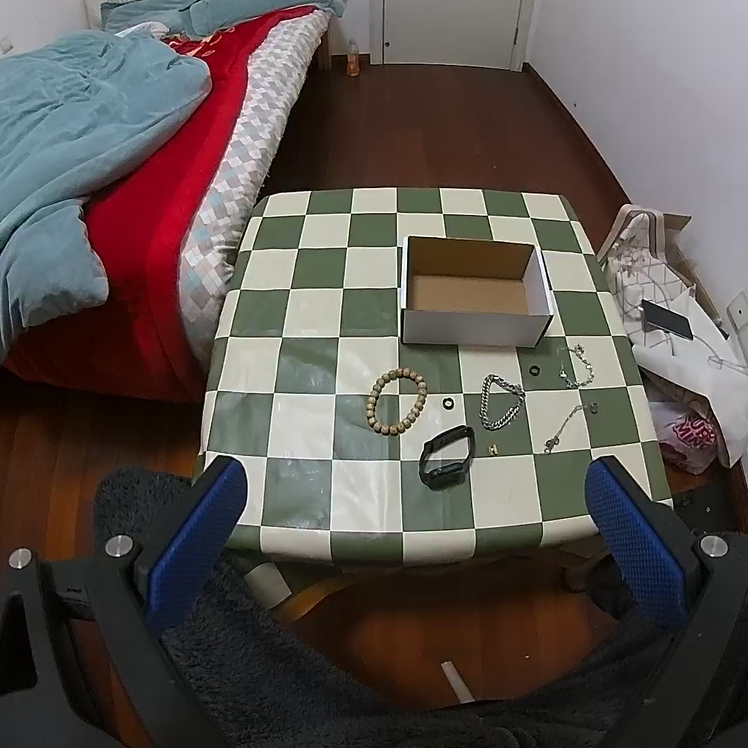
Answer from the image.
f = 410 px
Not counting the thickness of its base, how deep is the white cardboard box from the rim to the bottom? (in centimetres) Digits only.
7
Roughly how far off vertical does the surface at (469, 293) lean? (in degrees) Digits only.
90
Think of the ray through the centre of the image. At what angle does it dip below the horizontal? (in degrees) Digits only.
62
